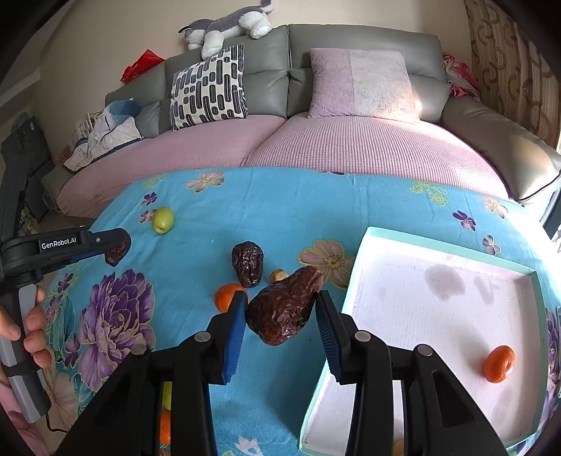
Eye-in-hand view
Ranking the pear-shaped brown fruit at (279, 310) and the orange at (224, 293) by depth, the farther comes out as the orange.
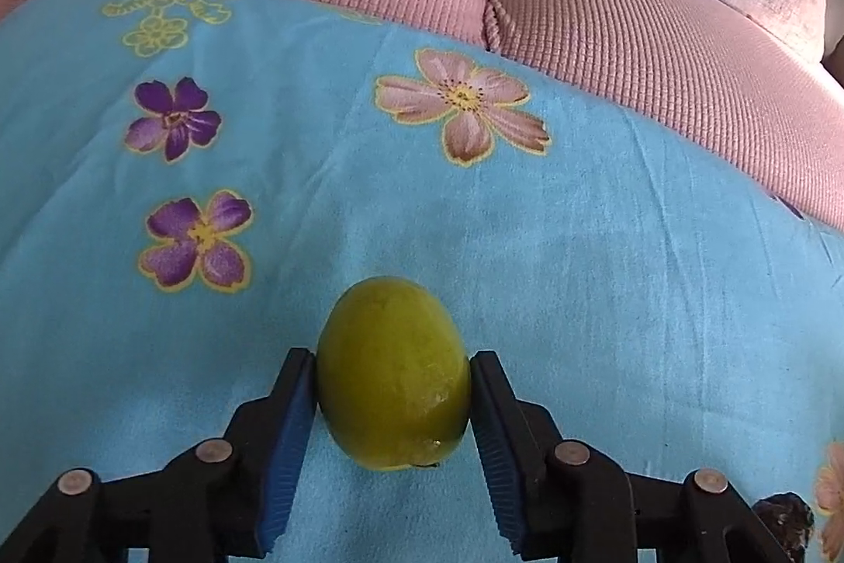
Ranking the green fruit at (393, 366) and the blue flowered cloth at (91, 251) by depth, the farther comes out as the blue flowered cloth.
